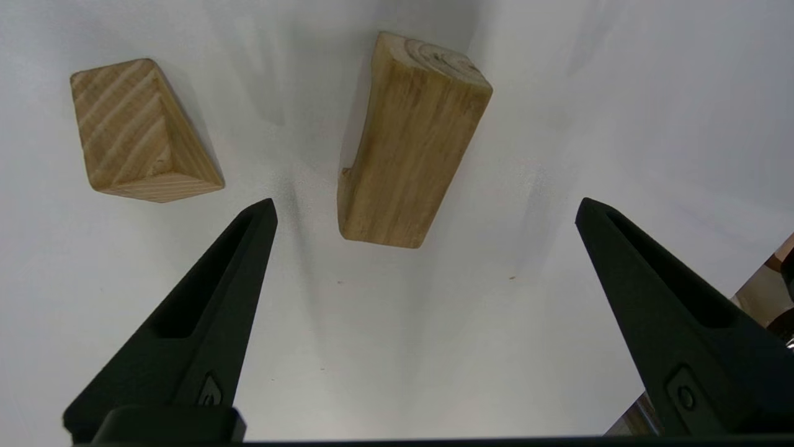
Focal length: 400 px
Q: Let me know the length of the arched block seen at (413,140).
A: Looks like 6.6 cm.
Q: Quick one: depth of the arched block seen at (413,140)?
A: Somewhere near 11.4 cm.
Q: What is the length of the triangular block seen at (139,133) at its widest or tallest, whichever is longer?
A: I'd guess 4.7 cm.
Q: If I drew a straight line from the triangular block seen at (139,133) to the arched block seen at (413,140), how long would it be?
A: Just about 8.0 cm.
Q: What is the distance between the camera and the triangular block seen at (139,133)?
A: Roughly 11.6 cm from the viewpoint.
